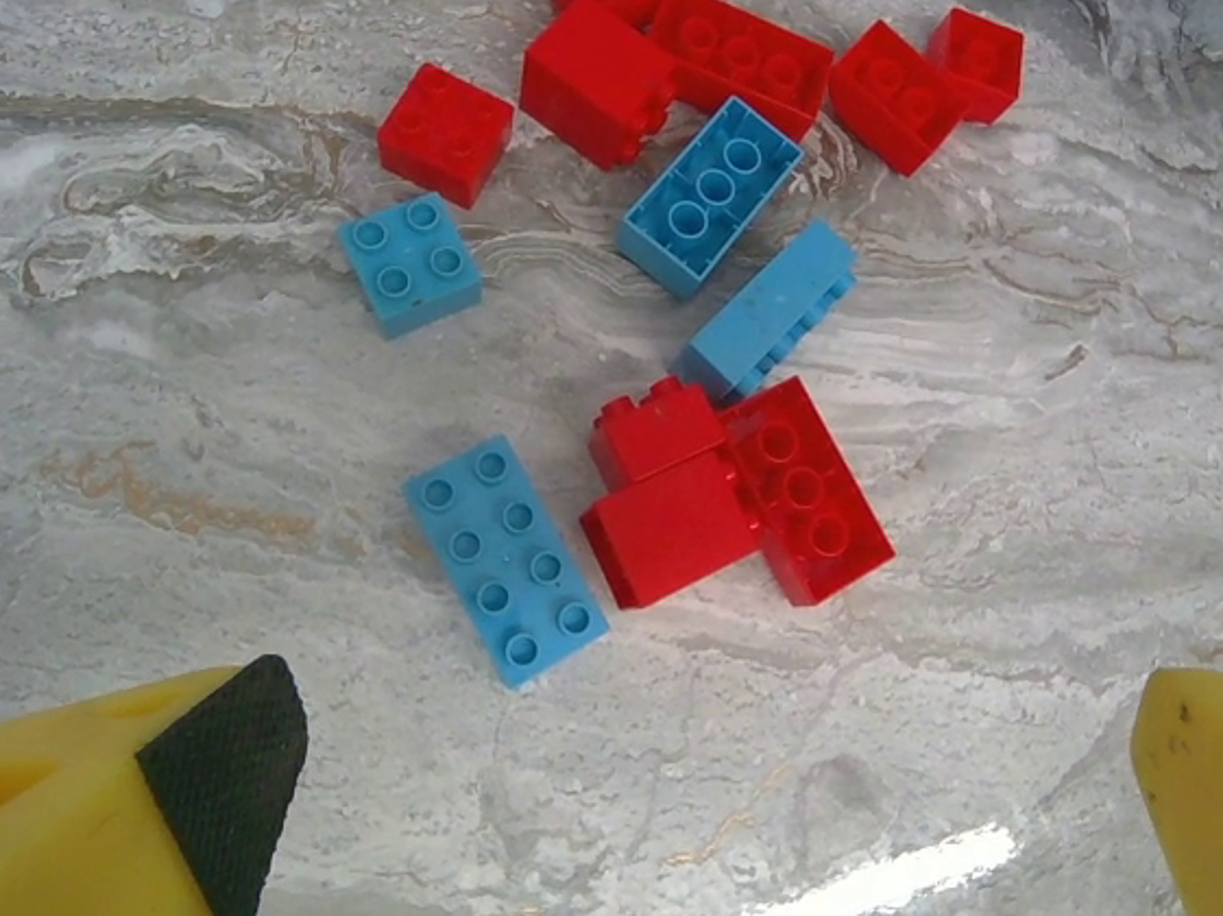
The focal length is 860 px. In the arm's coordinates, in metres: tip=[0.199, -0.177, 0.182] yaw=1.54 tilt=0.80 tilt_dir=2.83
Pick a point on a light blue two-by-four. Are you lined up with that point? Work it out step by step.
Light blue two-by-four: at (511, 557)
Where the gripper would land if it went straight down: (550, 687)
Gap right in the picture ≈ -0.014 m
Gap up in the picture ≈ 0.035 m
Picture right, in the arm's axes = (cos(yaw), sin(yaw)) = (cos(1.54), sin(1.54)) = (0.031, 1.000)
Picture up, in the arm's axes = (-sin(yaw), cos(yaw)) = (-1.000, 0.031)
Move = gap right × picture right + gap up × picture up = -0.014 × (0.031, 1.000) + 0.035 × (-1.000, 0.031) = (-0.035, -0.013) m
Target = tip + move = (0.199, -0.177) + (-0.035, -0.013) = (0.164, -0.190) m
Distance to move = √((-0.035)² + (-0.013)²) = 0.037 m
Lined up (within 0.02 m)? 0.037 ≥ 0.02, so no
